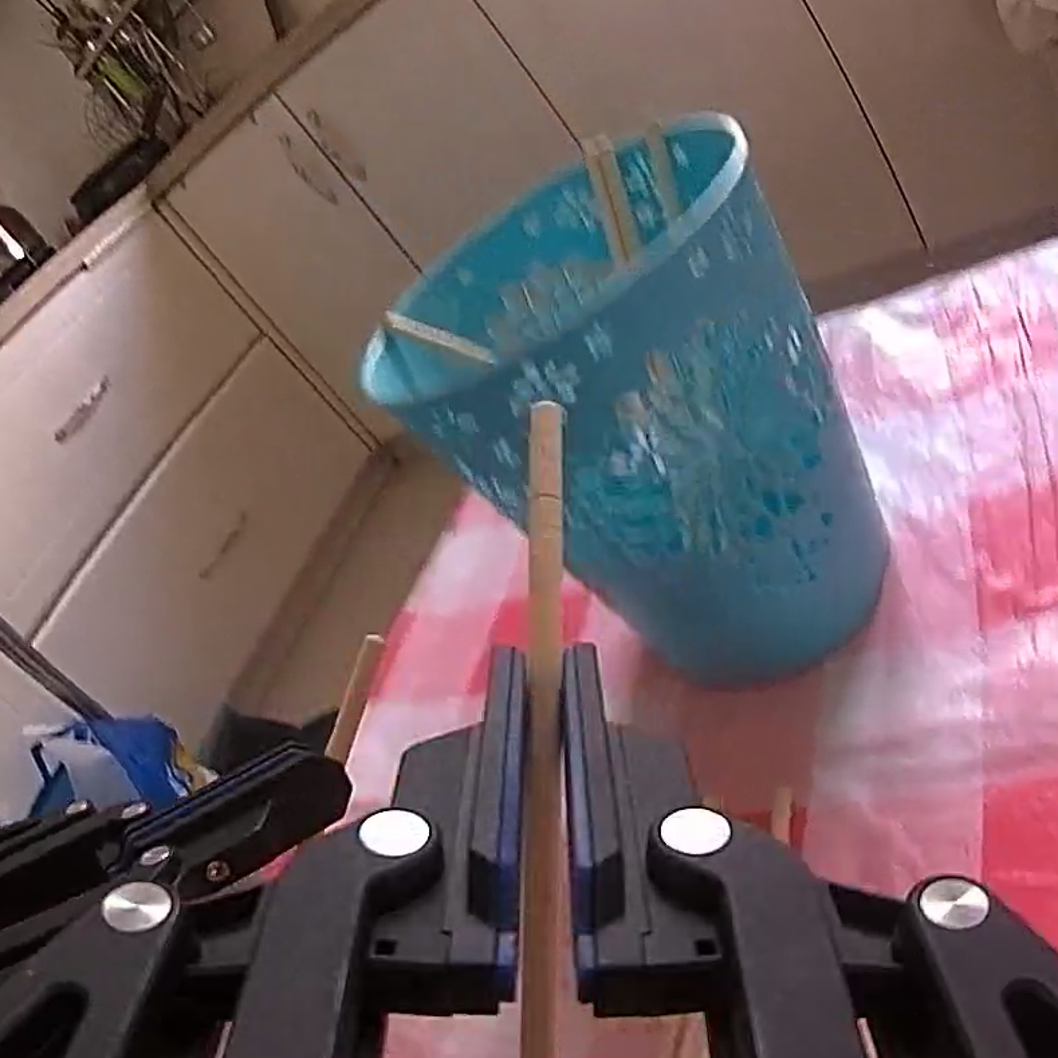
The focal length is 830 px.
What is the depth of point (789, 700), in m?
0.263
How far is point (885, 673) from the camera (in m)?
0.246
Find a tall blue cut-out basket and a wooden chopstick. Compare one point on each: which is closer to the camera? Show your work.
Tall blue cut-out basket: pixel (722, 514), depth ≈ 22.4 cm
Wooden chopstick: pixel (542, 514), depth ≈ 14.3 cm
Compare the depths: 14.3 < 22.4
Closer to the camera: wooden chopstick
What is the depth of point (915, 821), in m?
0.203
